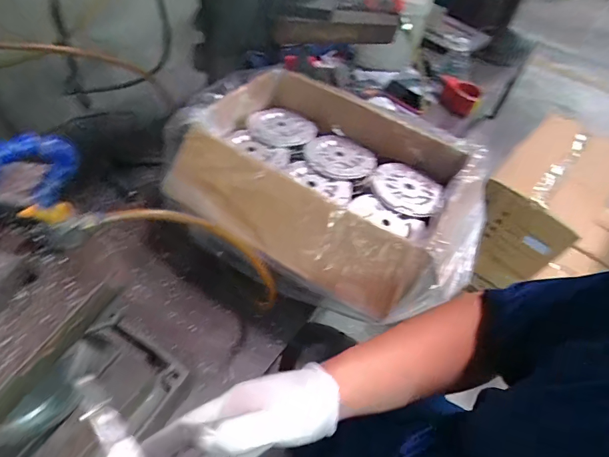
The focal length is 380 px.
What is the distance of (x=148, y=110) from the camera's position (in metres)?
0.994

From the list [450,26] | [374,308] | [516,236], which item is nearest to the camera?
[374,308]

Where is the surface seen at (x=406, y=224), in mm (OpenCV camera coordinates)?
(174, -7, 656)

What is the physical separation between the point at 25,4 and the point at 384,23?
66.4cm

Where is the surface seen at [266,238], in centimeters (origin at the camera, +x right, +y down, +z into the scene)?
(-5.7, 1.5, 58.3)

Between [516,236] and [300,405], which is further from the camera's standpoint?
[516,236]

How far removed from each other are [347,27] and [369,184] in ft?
1.046

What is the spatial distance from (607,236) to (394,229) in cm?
89.0

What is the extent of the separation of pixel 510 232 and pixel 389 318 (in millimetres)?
589

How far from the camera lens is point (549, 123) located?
3.428 feet

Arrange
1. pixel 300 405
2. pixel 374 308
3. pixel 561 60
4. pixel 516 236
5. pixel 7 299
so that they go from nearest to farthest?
pixel 300 405
pixel 7 299
pixel 374 308
pixel 516 236
pixel 561 60

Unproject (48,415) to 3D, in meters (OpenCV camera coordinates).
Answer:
(-0.324, 0.237, 0.487)

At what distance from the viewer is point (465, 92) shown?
104.8 cm

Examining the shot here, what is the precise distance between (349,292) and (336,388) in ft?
0.843

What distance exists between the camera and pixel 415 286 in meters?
0.539

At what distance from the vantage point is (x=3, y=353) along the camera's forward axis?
30.9 cm

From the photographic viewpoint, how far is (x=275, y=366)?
2.123ft

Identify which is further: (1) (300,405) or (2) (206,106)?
(2) (206,106)

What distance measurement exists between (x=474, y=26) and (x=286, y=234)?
1.332 meters

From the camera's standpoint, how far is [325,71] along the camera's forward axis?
1.086 meters

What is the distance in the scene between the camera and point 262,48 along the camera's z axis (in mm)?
865

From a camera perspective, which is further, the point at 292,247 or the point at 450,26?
the point at 450,26

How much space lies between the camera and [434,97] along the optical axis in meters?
1.145
